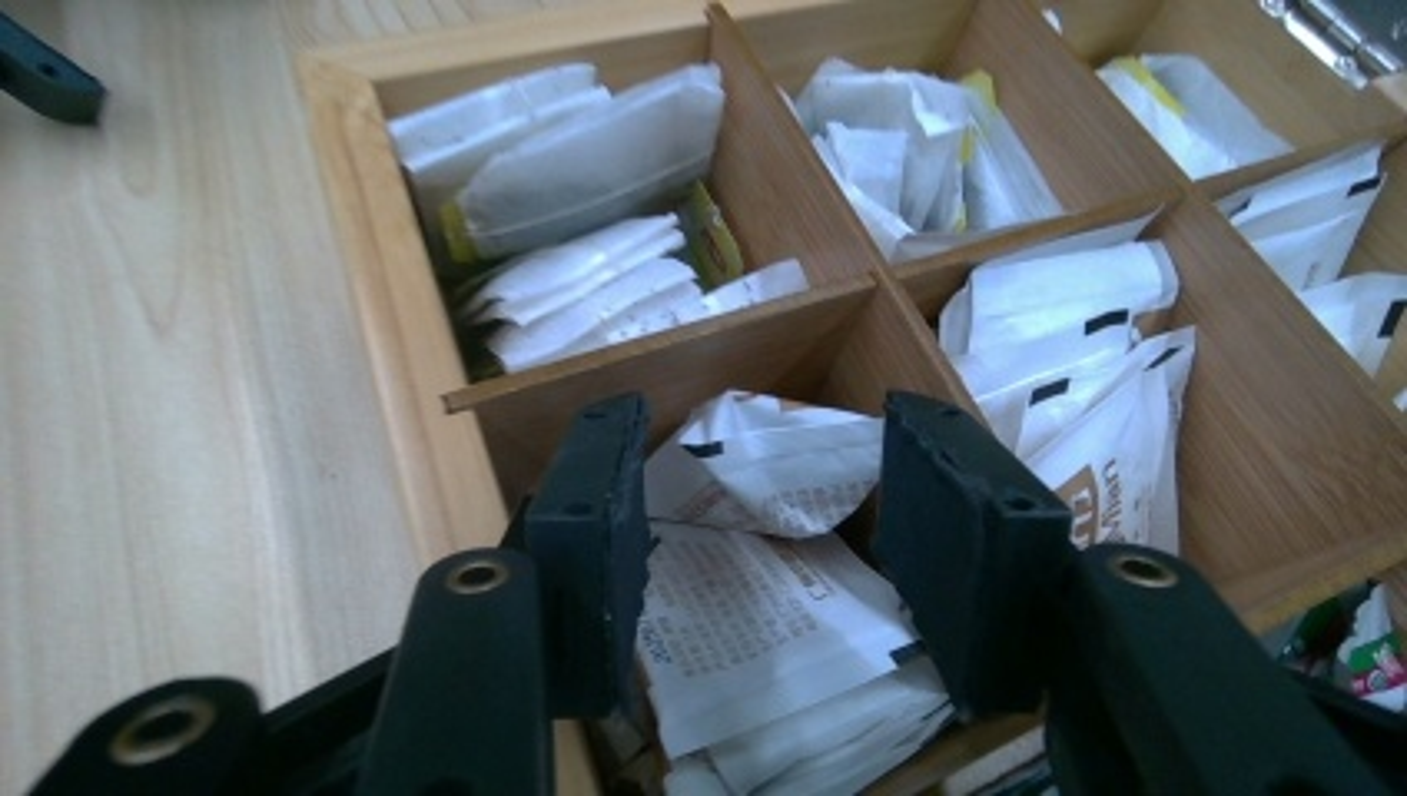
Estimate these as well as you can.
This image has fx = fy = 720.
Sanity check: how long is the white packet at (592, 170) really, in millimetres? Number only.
56
